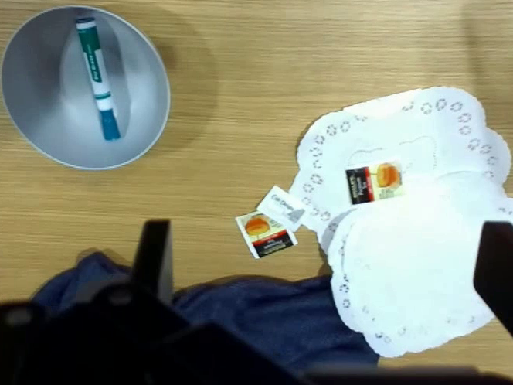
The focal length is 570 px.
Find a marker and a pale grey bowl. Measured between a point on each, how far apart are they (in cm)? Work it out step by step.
Marker: at (86, 24), depth: about 57.1 cm
Pale grey bowl: at (48, 97), depth: about 62.3 cm
Gap across the image: about 8.5 cm
Depth gap = 62.3 - 57.1 = 5.2 cm
Straight-line distance = sqrt(gap across the image^2 + depth gap^2) = sqrt(8.5^2 + 5.2^2) = 10.0 cm
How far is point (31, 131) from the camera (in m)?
0.597
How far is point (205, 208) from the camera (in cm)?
69.1
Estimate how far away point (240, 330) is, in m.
0.716
